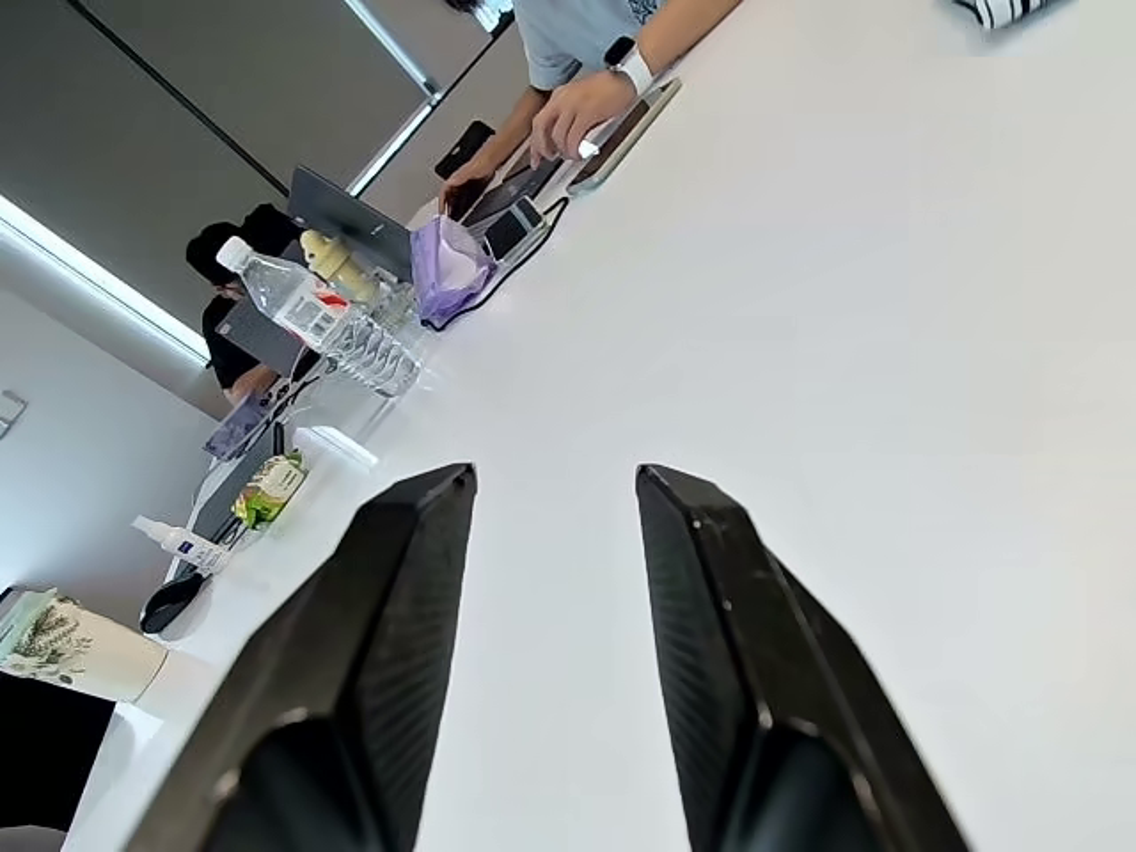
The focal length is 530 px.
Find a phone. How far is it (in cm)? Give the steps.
Position in the image: (597, 169)
Opposite edges: (577, 194), (671, 81)
Apparent size = √((671 - 577)² + (194 - 81)²) = 147 px
Physical size ≈ 16.6 cm
Depth = focal length · physical size / apparent size = 530 · 16.6 / 147 = 59.9 cm
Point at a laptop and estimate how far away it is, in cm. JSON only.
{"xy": [322, 208], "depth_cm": 70.5}
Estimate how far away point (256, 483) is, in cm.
62.9
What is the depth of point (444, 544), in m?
0.081
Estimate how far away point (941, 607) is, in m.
0.134
